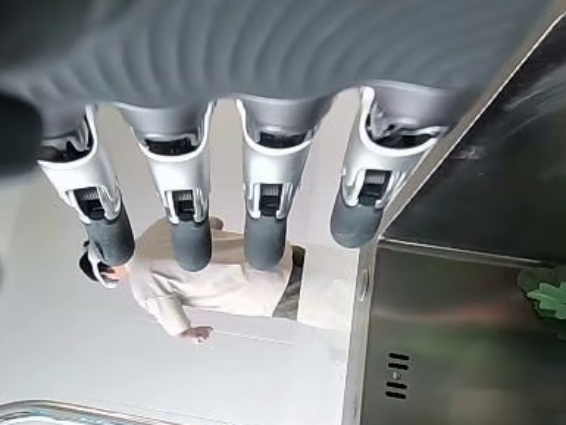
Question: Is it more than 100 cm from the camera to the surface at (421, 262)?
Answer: No

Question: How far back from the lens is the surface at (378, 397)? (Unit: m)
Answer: 0.484 m

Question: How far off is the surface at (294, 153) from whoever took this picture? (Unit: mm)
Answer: 138 mm

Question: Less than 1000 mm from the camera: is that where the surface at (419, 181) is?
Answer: Yes

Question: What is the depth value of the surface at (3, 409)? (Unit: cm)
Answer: 44.7 cm

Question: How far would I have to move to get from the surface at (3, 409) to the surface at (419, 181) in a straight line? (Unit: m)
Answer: 0.486 m

